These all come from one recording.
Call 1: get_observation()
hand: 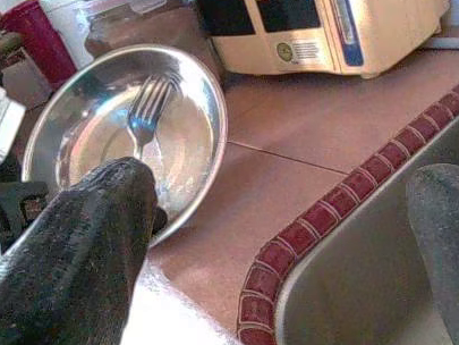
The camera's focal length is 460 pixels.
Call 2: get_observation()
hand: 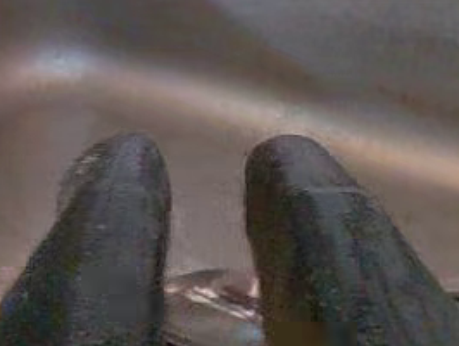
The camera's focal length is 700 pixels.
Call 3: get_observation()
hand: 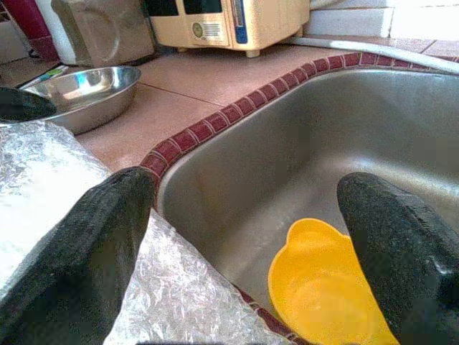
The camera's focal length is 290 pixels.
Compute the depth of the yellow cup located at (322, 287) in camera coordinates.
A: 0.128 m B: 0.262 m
B
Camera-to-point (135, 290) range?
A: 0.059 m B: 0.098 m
B
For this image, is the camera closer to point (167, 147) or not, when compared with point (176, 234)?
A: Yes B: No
B
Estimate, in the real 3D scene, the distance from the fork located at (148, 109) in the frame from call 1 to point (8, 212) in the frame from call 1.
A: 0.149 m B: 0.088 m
A
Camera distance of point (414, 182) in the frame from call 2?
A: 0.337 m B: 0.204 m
A
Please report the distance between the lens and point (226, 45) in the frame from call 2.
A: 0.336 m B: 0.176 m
A
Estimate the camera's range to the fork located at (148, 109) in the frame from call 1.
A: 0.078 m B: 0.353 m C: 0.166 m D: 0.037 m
B
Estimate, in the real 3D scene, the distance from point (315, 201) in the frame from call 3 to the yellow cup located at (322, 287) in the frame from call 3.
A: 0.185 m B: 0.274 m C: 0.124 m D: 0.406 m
C
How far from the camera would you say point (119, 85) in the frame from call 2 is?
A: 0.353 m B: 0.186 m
A
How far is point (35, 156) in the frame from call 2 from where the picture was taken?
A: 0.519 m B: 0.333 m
B
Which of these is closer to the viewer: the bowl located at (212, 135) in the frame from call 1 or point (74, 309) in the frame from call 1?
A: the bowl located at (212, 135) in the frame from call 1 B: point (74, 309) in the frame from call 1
B
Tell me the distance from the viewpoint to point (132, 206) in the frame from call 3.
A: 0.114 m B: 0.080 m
B
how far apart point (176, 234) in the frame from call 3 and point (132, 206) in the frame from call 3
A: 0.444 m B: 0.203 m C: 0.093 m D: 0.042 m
D
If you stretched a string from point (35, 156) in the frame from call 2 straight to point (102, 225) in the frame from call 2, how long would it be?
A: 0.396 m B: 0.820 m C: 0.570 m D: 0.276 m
D
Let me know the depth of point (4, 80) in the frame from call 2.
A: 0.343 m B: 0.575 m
A
